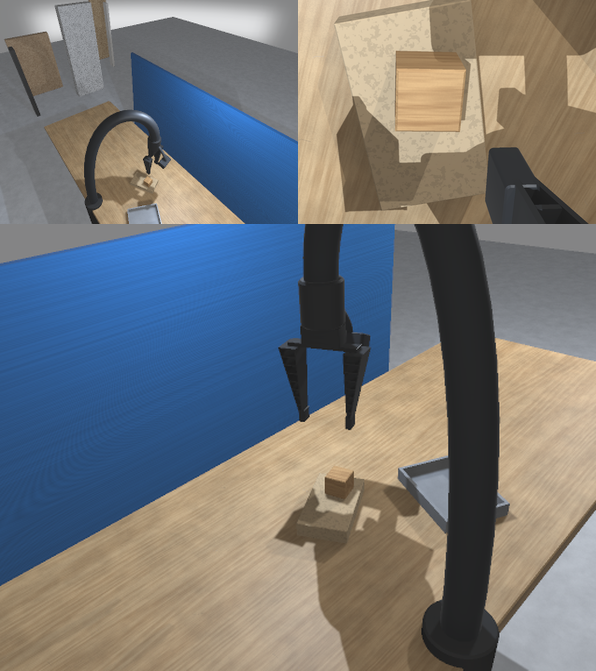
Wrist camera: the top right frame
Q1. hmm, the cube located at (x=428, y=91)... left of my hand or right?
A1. right

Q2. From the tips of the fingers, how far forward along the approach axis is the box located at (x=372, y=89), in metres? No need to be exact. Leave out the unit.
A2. 0.12

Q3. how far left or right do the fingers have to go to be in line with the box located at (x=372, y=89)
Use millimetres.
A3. 11 left

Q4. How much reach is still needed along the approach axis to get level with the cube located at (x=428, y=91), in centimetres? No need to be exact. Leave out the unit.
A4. 8

